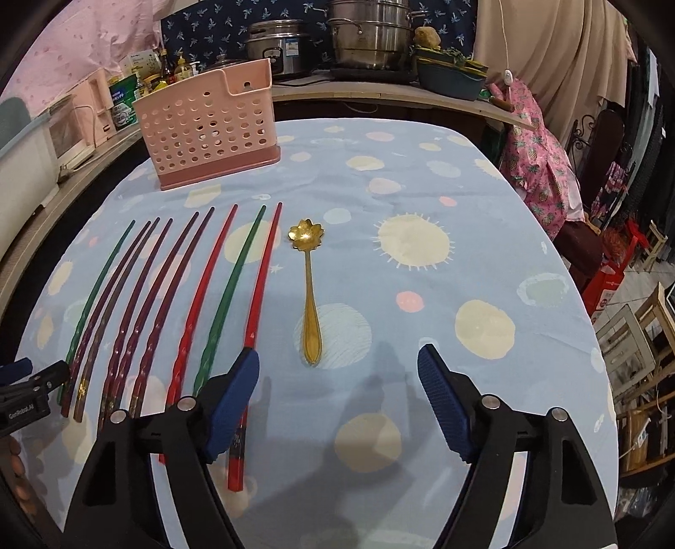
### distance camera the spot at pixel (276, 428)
The spot at pixel (276, 428) sits 12.5 centimetres from the camera.

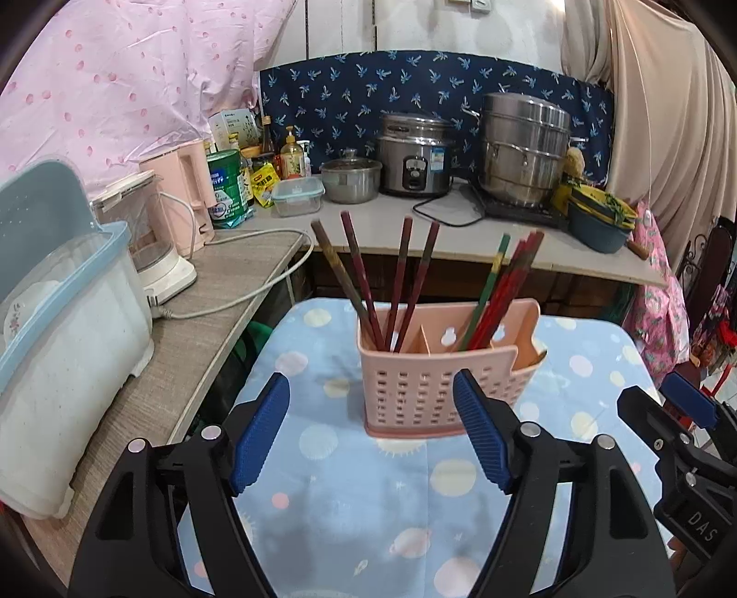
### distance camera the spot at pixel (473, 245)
The spot at pixel (473, 245) sits 59.6 centimetres from the camera.

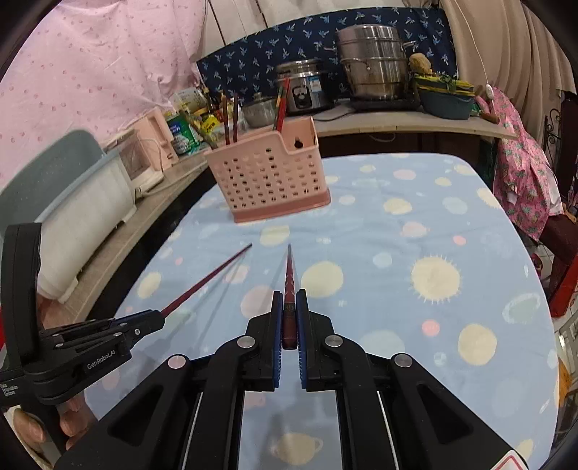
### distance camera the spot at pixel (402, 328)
The spot at pixel (402, 328) sits 19.1 centimetres from the camera.

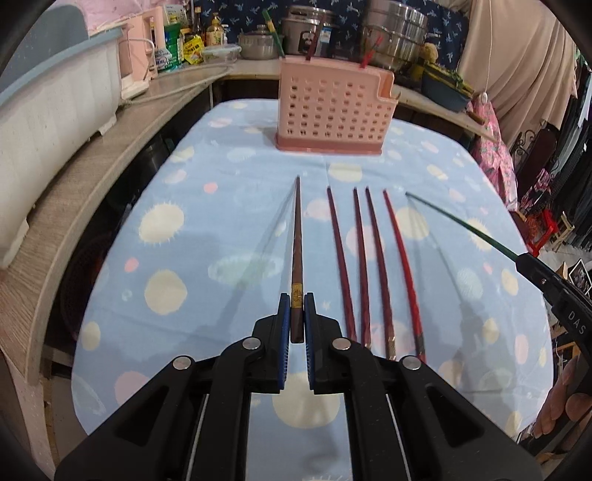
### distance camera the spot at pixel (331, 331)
The spot at pixel (331, 331) sits 8.7 centimetres from the camera.

